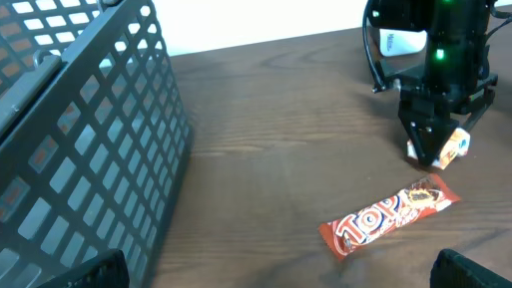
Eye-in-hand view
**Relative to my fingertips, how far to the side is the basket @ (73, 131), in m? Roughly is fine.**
0.15 metres left to line up with the basket.

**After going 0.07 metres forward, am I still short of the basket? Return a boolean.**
True

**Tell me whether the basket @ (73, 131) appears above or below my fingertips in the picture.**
The basket @ (73, 131) appears above the fingertips in the picture.

